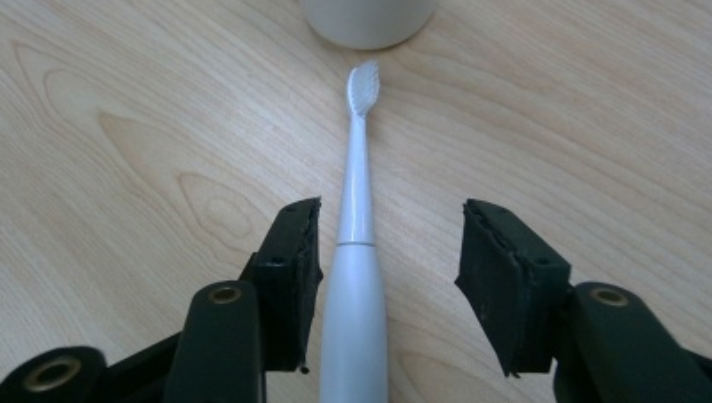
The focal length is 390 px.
Judging from the image, how far is point (599, 23) from point (524, 11) (cm)? Just the number.
Answer: 3.6
checking depth order, the white electric toothbrush or point (636, 52) nearer the camera?
Answer: white electric toothbrush
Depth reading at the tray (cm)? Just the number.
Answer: not found
distance from camera to point (664, 201) (cm)? Just the number.
Answer: 16.3
